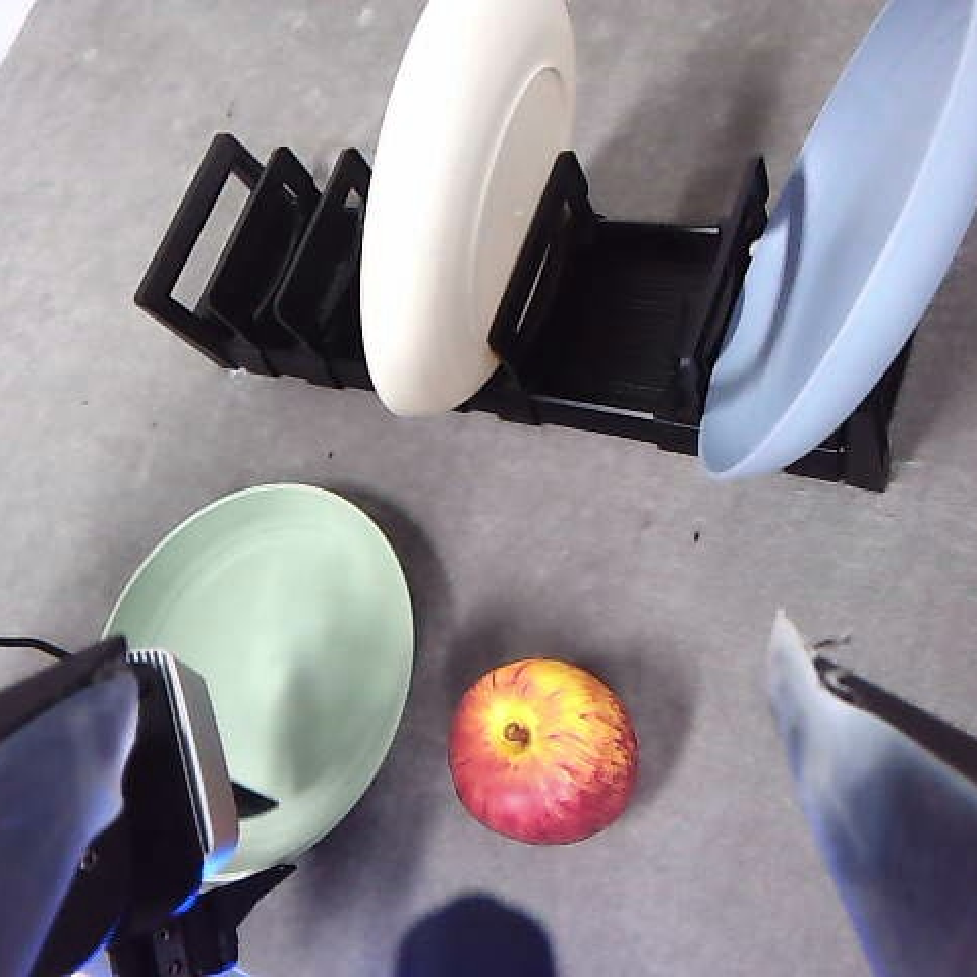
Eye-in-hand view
Q: the apple @ (542, 748) broader than 0.2 m
True or false?
A: False
Q: How far off is the apple @ (542, 748) from the cream-white plate @ (467, 194) (m)?
A: 0.209 m
Q: Which is the far one, the green plate @ (267, 642) or the apple @ (542, 748)?
A: The green plate
